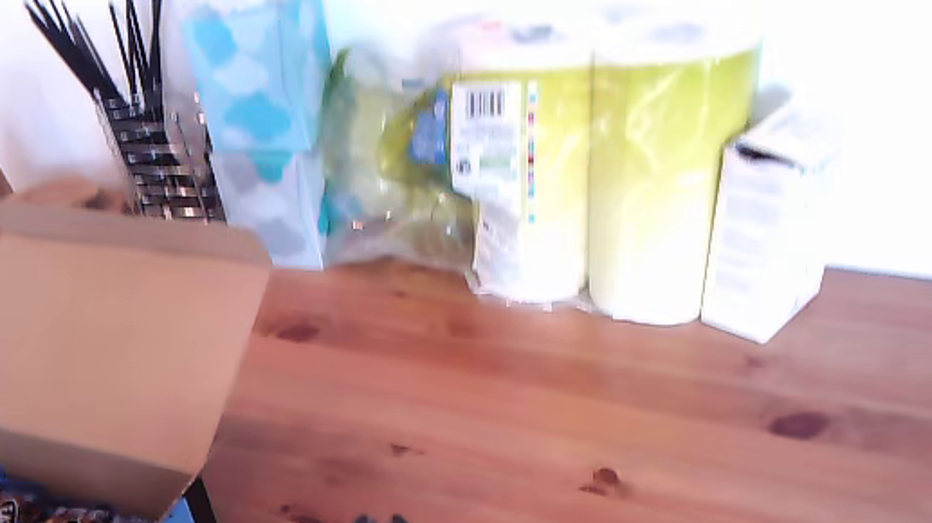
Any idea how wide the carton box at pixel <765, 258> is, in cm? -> 8.0cm
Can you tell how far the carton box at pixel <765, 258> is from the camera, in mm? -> 611mm
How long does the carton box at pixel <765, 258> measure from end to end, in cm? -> 18.5cm
